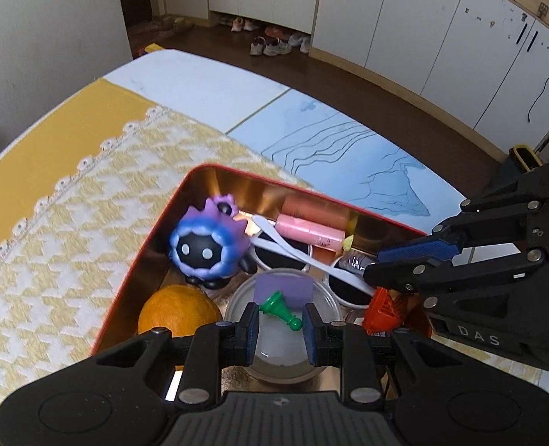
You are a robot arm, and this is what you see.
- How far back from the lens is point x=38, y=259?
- Looks like 21.4 cm.
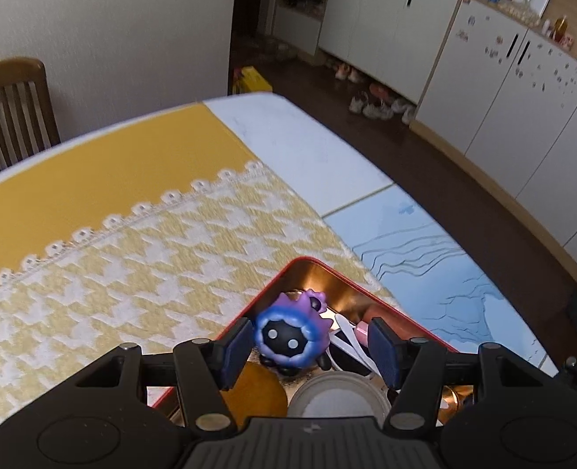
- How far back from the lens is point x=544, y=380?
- Looks like 5.9 cm.
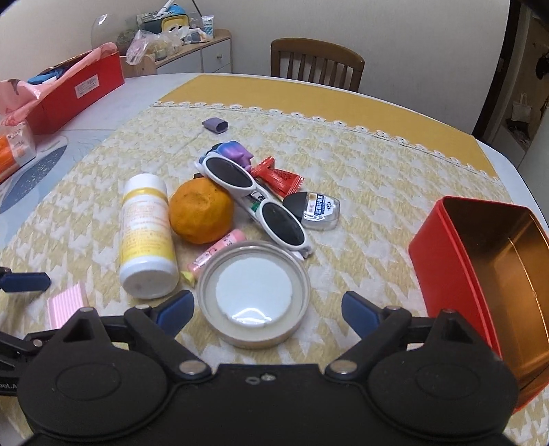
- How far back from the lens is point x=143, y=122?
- Looks like 36.9 cm.
